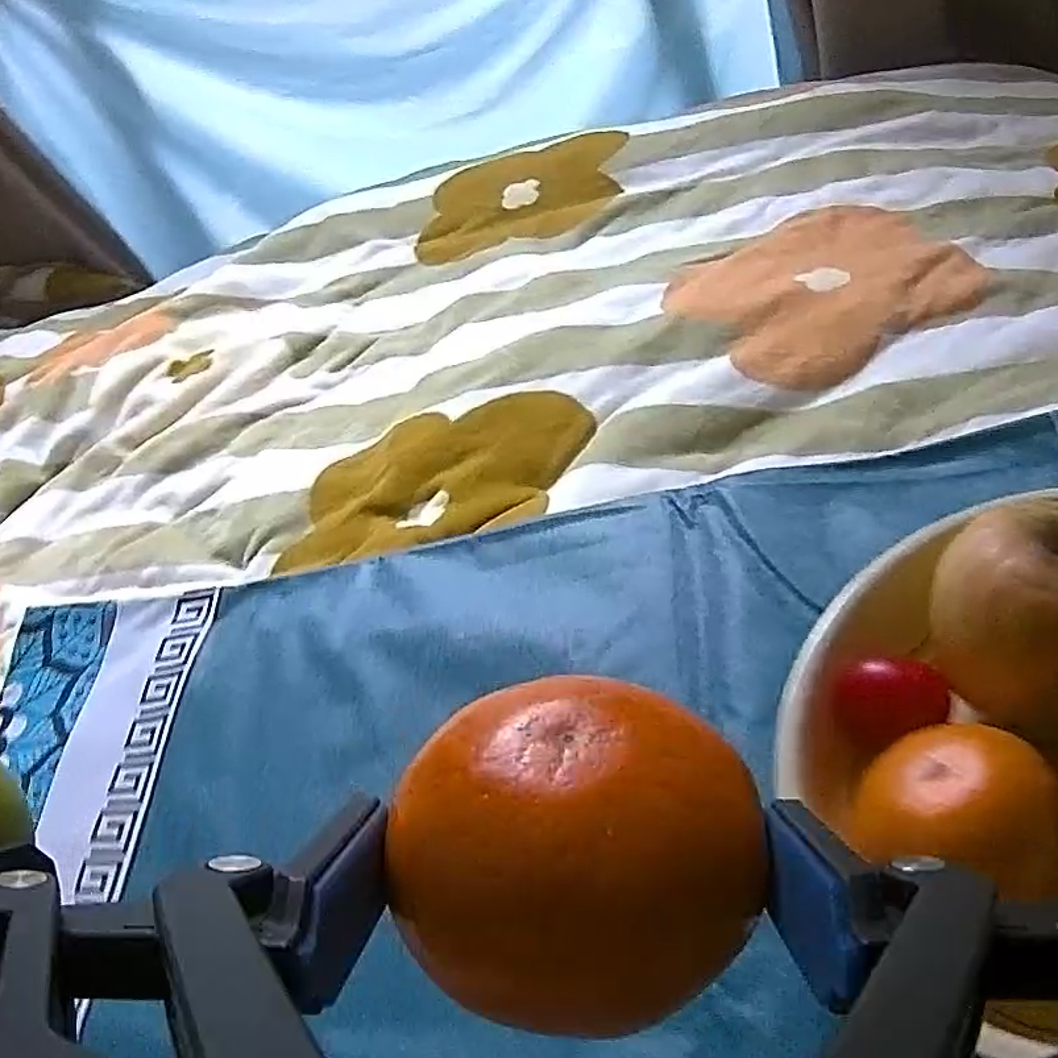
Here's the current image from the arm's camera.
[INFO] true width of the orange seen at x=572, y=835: 50mm
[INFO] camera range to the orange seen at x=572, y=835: 116mm
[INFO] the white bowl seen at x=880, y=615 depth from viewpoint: 302mm
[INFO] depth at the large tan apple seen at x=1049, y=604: 237mm
